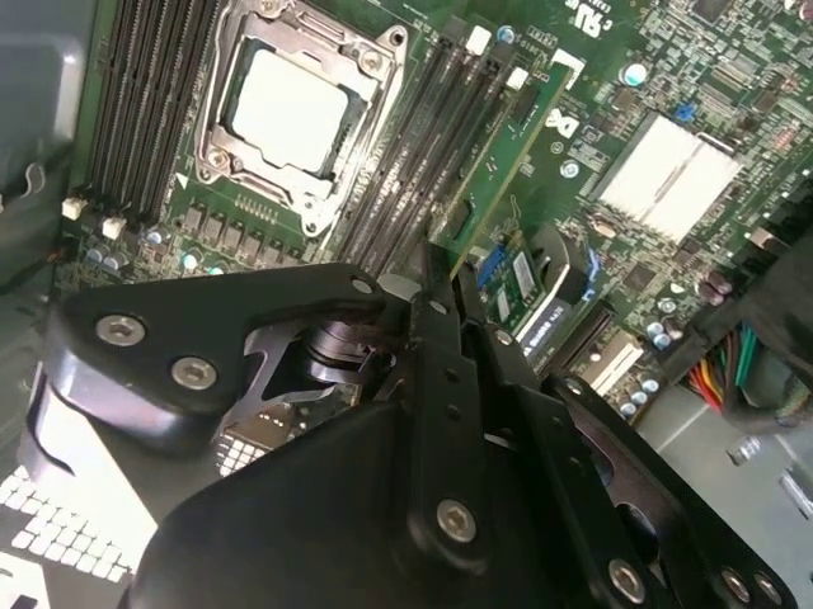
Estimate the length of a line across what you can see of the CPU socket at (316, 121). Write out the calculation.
True size ~ 7.8 cm
Opposite edges: (206, 95), (378, 136)
Apparent size = sqrt((378 - 206)**2 + (136 - 95)**2) = 177 px
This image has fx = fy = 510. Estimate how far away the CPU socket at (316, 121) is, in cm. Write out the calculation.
Distance from the camera = focal length * true size / apparent size = 510 * 7.8 / 177 = 22.5 cm
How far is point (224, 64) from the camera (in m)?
0.212
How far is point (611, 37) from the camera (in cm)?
19.9
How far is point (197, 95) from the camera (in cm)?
22.2
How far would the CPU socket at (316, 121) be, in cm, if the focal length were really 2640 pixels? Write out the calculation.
Distance from the camera = focal length * true size / apparent size = 2640 * 7.8 / 177 = 116.3 cm
